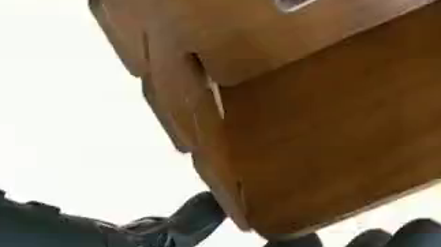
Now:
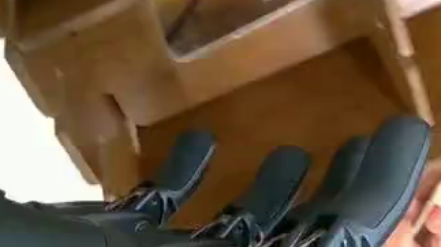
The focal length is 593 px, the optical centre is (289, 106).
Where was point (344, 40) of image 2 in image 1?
out of view
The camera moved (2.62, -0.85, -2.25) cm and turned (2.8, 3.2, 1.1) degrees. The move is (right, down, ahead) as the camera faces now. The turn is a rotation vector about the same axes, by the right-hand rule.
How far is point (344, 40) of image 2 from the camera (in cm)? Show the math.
Same point in image 1: out of view, so can't triangulate
Depth ≈ 23.0 cm
